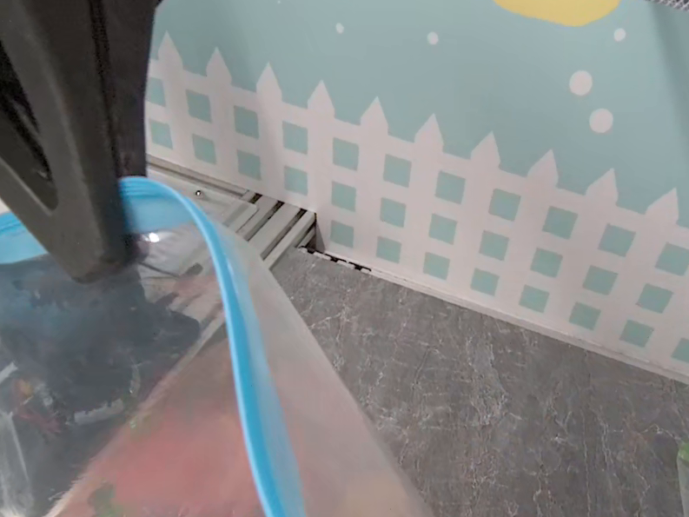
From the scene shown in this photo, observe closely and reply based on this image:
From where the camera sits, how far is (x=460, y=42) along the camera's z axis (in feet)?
1.78

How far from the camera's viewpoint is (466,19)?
1.740 ft

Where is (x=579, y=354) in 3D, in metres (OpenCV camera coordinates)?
(0.242, 0.091, 0.563)

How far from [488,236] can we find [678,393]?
24.7cm

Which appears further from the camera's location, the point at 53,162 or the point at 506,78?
the point at 506,78

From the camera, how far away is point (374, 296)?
617 millimetres

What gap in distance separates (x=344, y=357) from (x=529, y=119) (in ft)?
0.89

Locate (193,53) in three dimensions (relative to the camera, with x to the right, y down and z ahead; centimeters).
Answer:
(-15.2, -19.7, 67.8)

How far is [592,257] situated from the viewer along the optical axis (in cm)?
59.0

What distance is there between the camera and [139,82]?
146mm

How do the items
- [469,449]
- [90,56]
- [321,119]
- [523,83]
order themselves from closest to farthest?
[90,56], [469,449], [523,83], [321,119]

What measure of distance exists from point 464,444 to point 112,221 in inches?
15.90

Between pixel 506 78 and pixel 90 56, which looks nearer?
pixel 90 56

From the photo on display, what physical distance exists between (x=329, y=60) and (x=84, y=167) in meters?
0.50

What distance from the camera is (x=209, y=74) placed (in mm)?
683

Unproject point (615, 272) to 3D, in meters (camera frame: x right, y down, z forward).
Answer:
(0.288, 0.013, 0.586)

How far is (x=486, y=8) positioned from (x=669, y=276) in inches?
11.91

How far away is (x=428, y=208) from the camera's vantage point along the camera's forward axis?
2.122 feet

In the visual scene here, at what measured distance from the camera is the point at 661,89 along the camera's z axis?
19.07 inches

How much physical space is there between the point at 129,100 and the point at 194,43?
22.25 inches

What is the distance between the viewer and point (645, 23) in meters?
0.47

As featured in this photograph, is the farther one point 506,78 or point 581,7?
point 506,78

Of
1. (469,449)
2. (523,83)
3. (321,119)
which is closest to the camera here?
(469,449)
